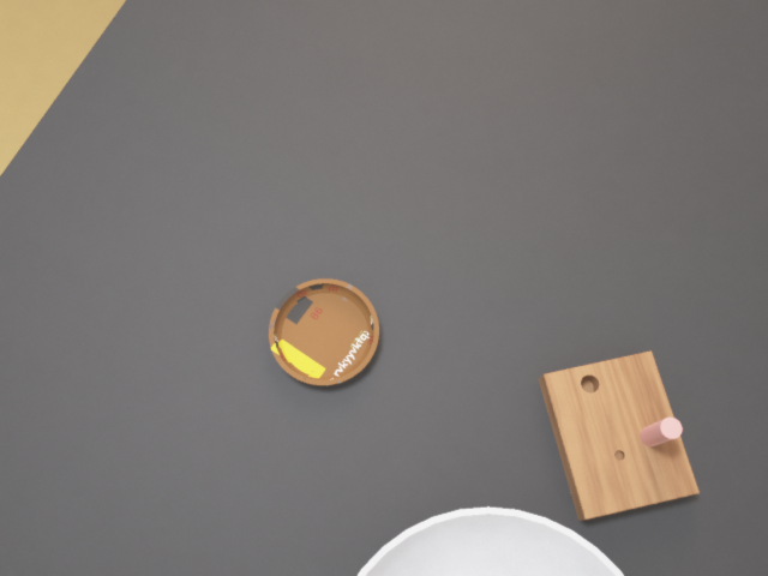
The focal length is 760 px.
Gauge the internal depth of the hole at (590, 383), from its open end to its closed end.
1.2 cm
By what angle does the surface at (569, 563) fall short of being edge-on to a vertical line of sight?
30 degrees
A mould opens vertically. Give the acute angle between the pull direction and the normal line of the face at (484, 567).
39 degrees
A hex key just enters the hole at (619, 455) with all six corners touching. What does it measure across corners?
0.6 cm
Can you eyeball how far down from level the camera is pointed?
71 degrees
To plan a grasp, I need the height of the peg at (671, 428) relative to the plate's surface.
3.2 cm
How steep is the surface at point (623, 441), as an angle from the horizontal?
0 degrees
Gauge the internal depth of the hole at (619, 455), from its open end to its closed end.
0.4 cm
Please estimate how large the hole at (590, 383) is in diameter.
1.0 cm
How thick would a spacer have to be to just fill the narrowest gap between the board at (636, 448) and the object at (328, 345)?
9.5 cm
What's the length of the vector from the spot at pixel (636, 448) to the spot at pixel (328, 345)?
18.1 cm
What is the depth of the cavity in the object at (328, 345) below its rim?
0.8 cm
